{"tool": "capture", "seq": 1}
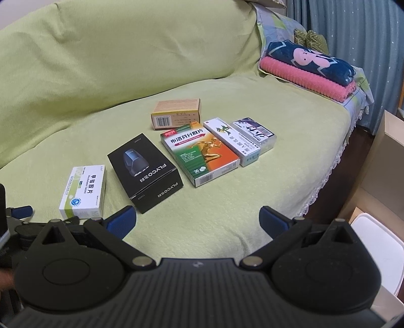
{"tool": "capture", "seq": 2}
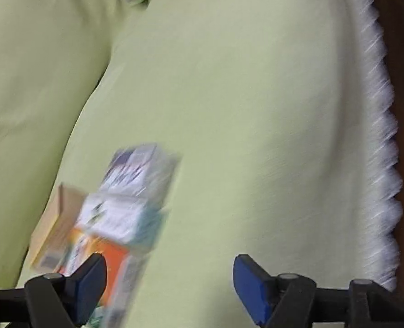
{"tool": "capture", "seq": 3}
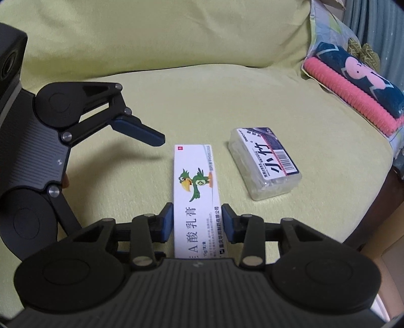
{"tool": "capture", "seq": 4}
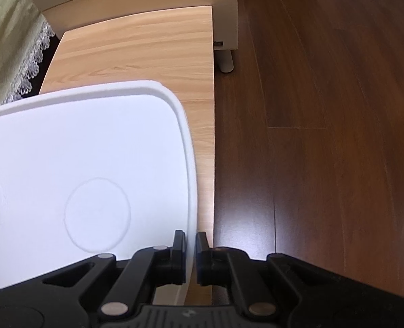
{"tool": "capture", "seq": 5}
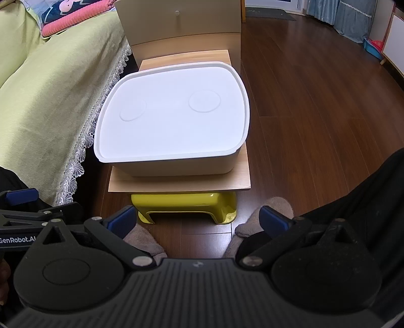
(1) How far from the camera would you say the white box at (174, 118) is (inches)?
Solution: Around 13.2 in
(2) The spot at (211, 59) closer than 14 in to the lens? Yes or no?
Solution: No
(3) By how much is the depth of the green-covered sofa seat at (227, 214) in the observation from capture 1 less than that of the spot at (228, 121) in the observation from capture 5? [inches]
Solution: 2.3 in
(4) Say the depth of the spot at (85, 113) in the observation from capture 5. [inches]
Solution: Around 22.1 in
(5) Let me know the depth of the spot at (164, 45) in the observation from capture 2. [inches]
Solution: Around 23.6 in
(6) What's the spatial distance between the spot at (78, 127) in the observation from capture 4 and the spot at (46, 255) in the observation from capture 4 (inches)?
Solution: Around 4.3 in
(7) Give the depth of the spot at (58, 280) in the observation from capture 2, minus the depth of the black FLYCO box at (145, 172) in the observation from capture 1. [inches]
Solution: -6.8 in
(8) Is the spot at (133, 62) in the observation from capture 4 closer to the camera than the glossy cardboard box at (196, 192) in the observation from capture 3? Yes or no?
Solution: No
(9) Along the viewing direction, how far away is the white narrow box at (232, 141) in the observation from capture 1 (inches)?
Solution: Around 12.9 in
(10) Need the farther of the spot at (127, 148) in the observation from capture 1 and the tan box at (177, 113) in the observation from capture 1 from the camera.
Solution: The tan box at (177, 113) in the observation from capture 1
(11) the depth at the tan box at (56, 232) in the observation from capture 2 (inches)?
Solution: Around 16.6 in
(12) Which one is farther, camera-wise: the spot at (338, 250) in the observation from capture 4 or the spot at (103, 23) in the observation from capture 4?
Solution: The spot at (338, 250) in the observation from capture 4
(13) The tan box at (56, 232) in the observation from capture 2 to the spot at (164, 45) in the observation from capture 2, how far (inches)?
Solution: Around 15.0 in
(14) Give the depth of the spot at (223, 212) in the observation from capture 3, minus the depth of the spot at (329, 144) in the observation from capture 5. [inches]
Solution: -19.7 in
